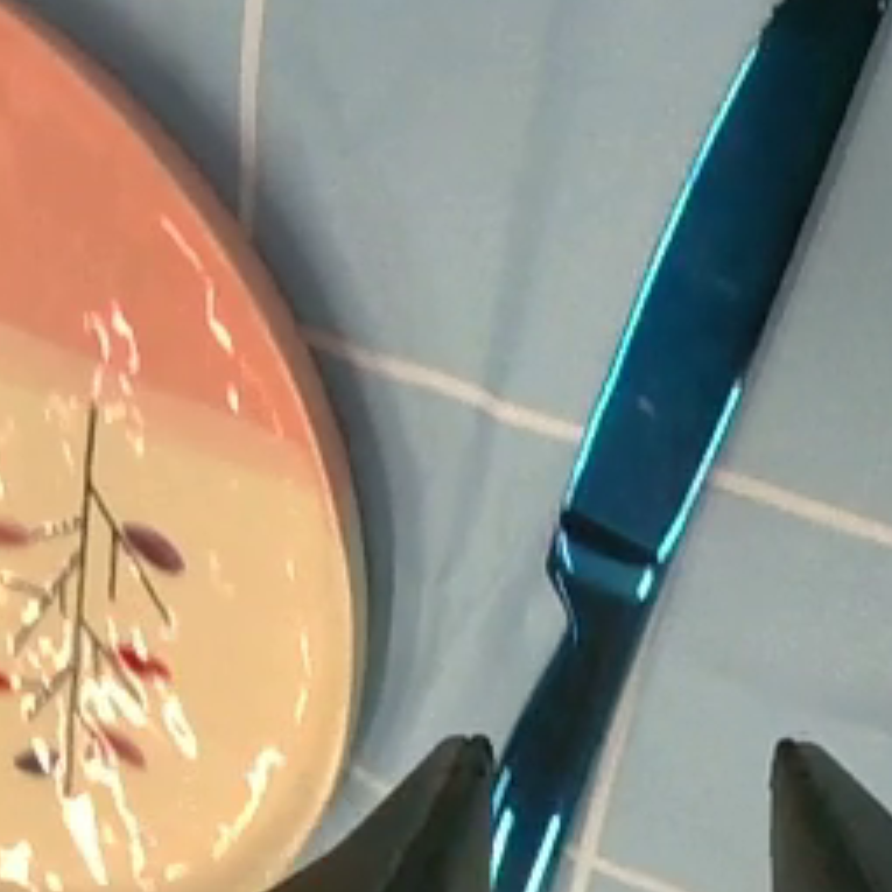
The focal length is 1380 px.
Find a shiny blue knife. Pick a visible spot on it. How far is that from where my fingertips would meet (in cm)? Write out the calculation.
Where the fingertips would meet: at (626, 771), depth ~ 14.9 cm
Shiny blue knife: at (718, 264), depth ~ 19.8 cm
Forward = object depth - fingertip depth = 19.8 - 14.9 = 4.9 cm
Right of the fingertips ~ 1.3 cm
Down from the fingertips ~ -6.7 cm
Straight-line distance = sqrt(forward**2 + right**2 + down**2) = sqrt(4.9**2 + 1.3**2 + (-6.7)**2) = 8.4 cm
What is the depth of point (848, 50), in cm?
18.0
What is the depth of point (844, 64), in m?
0.181
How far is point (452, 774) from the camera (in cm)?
13.1
